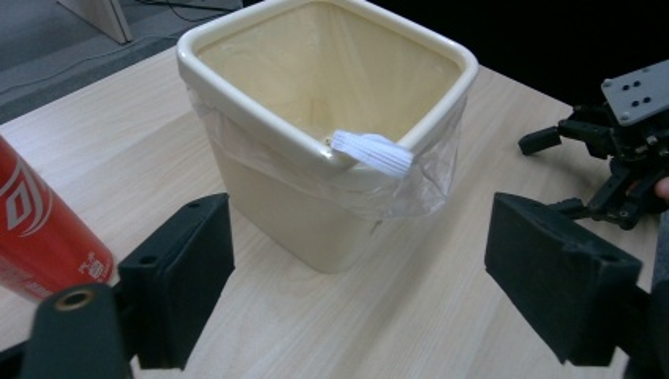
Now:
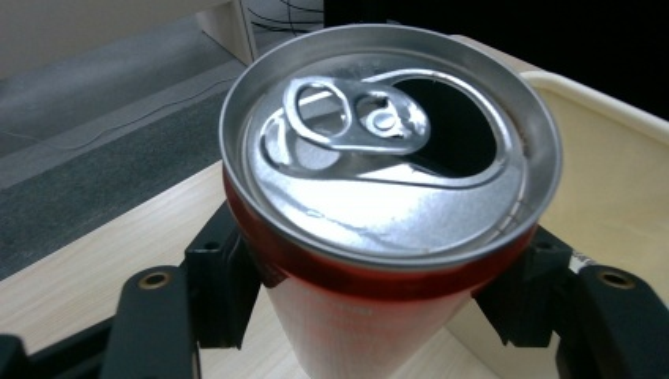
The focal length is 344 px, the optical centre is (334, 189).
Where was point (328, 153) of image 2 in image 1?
out of view
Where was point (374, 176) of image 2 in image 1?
out of view
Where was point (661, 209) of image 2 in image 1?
[429, 103]
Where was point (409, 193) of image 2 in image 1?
out of view
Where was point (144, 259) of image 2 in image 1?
out of view
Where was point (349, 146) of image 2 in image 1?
out of view
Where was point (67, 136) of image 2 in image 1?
out of view
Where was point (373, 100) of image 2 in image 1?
out of view
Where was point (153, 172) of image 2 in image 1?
hidden
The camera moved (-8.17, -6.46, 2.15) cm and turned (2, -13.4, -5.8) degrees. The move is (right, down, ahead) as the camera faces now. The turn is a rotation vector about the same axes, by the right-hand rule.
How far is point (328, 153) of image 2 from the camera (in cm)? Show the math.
Match in image 1: out of view, so can't triangulate
Estimated depth ≈ 6.8 cm
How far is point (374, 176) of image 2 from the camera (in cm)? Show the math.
Match in image 1: out of view, so can't triangulate
Estimated depth ≈ 6.7 cm
